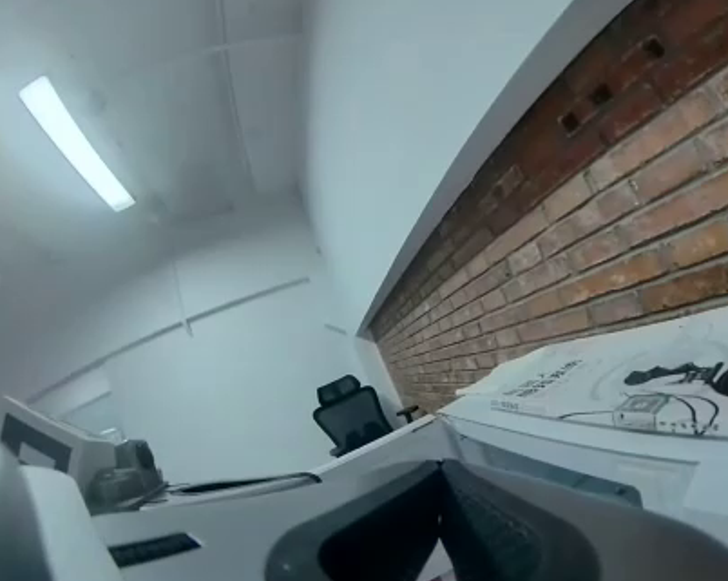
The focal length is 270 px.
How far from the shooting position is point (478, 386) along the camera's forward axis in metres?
0.362

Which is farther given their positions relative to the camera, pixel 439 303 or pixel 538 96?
pixel 439 303

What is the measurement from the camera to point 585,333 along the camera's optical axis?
0.437 metres

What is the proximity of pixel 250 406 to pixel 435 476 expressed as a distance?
281.2cm

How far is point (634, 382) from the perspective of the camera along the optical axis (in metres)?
0.122

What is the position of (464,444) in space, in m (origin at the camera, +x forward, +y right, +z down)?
(0.334, 0.135, 0.222)

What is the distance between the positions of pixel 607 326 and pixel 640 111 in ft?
1.282

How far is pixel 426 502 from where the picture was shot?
0.079 meters

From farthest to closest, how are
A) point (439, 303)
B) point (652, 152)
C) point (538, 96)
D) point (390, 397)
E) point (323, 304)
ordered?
point (323, 304)
point (390, 397)
point (439, 303)
point (538, 96)
point (652, 152)

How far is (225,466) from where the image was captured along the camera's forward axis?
2.270 m

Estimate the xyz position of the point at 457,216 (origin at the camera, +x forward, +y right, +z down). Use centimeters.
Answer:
(79.7, 27.4, -23.4)

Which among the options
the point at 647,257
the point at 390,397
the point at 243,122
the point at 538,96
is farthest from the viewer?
the point at 390,397

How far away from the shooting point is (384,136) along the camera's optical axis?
31.58 inches

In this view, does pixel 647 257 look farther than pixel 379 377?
No

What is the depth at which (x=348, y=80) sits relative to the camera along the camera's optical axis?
0.954 m

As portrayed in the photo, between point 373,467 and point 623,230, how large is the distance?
0.548 m

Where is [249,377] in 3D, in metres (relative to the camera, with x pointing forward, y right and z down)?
(2.551, -1.112, 0.782)

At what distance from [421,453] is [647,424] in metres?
0.307

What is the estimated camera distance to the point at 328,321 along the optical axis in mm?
2783

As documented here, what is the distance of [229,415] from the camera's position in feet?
7.956

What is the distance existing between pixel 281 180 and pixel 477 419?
3.175m

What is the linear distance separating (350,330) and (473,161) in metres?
2.306

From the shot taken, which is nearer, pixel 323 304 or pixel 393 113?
pixel 393 113
